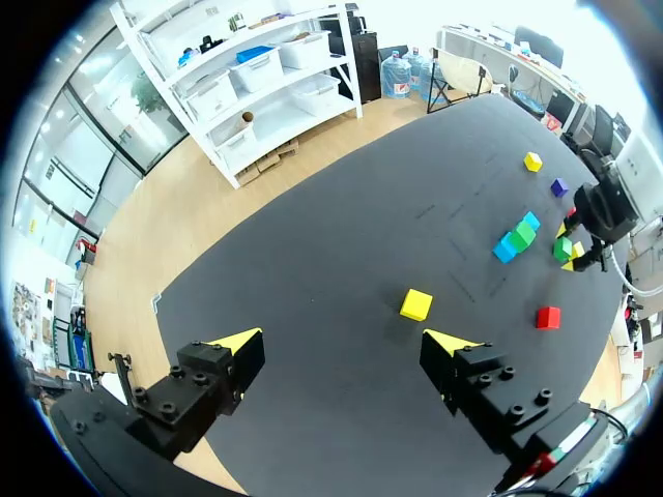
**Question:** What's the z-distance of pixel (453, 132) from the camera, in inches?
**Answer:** 15.2 inches

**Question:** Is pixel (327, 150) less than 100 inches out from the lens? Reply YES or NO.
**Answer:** YES

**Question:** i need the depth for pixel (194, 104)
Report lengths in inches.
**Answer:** 30.0 inches

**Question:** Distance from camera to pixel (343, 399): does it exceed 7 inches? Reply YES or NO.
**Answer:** YES

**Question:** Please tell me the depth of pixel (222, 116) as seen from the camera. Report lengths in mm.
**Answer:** 924 millimetres

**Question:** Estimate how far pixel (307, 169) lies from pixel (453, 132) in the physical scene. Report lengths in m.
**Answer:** 1.152 metres

